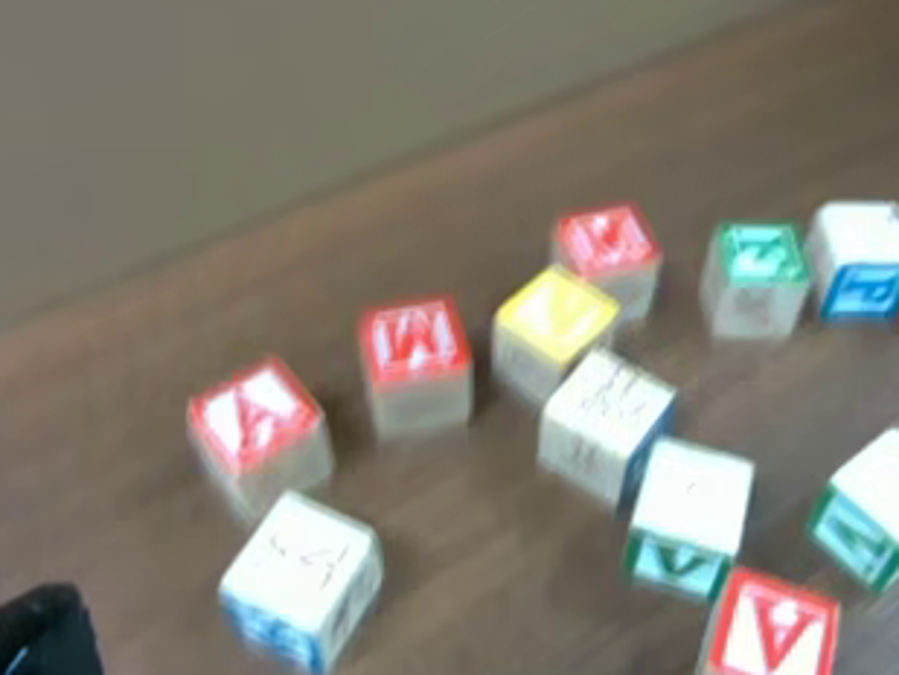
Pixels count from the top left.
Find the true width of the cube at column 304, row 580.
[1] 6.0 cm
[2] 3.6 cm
2
